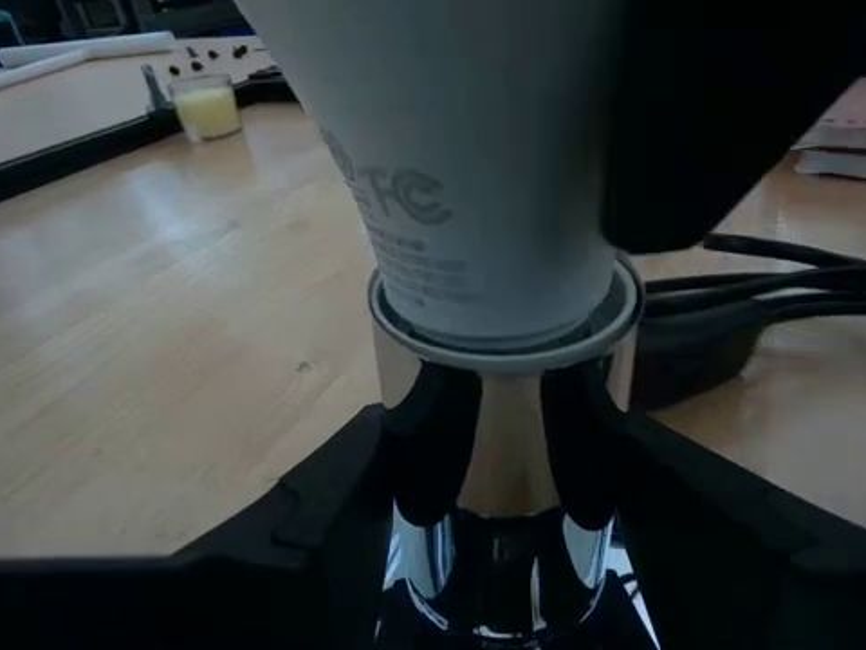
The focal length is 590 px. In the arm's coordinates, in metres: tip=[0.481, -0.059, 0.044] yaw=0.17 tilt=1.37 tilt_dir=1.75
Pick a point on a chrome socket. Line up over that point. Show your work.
Chrome socket: pixel (498, 450)
Where the gripper would land: (501, 578)
Gap right in the picture ≈ -0.003 m
Gap up in the picture ≈ -0.021 m, after correcting for the viewing angle (in raw pixels, the point is above the landing spot)
Picture right, in the arm's axes = (cos(yaw), sin(yaw)) = (cos(0.17), sin(0.17)) = (0.986, 0.169)
Picture up, in the arm's axes = (-sin(yaw), cos(yaw)) = (-0.169, 0.986)
Move = gap right × picture right + gap up × picture up = -0.003 × (0.986, 0.169) + (-0.021) × (-0.169, 0.986) = (0.001, -0.021) m
New position = tip + move = (0.481, -0.059) + (0.001, -0.021) = (0.482, -0.080) m
Distance to move = √(0.001² + (-0.021)²) = 0.021 m
Lined up before the move (within 0.02 m)? 0.021 ≥ 0.02, so no
